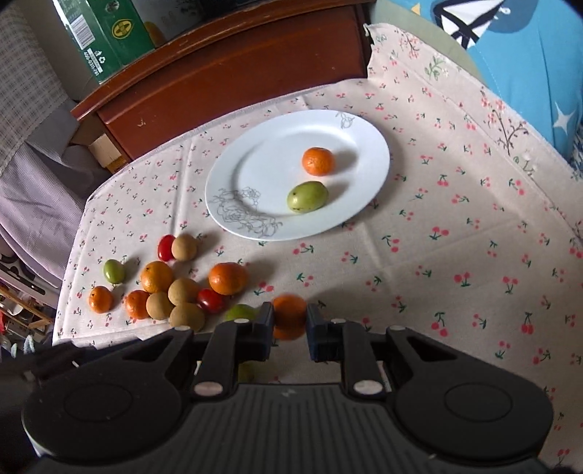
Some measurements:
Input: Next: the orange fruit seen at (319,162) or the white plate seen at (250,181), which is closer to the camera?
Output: The orange fruit, it seems.
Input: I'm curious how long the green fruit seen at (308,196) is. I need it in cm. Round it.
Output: 4 cm or so.
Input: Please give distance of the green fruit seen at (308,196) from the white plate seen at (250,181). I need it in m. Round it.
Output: Somewhere around 0.09 m.
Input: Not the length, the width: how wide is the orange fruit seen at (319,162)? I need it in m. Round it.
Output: I'd say 0.03 m.
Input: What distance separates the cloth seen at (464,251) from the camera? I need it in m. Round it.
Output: 0.19 m from the camera.
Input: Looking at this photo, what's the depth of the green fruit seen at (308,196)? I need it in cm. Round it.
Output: The depth is 23 cm.
